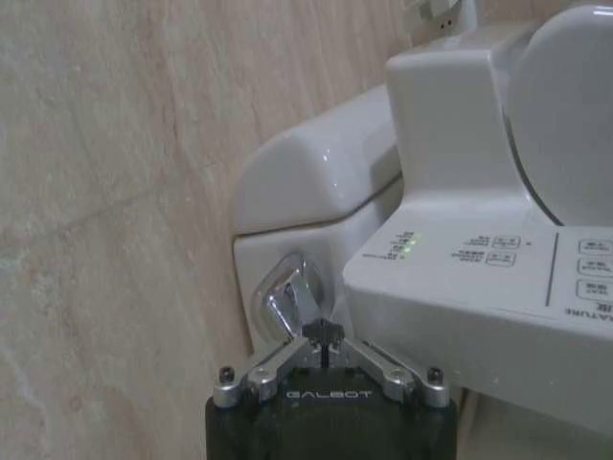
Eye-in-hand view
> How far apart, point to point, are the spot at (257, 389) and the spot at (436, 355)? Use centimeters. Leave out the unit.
9.0
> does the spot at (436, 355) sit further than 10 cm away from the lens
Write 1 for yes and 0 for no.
1
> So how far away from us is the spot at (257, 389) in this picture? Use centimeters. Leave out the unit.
12.2
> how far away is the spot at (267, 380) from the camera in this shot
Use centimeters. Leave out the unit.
12.4
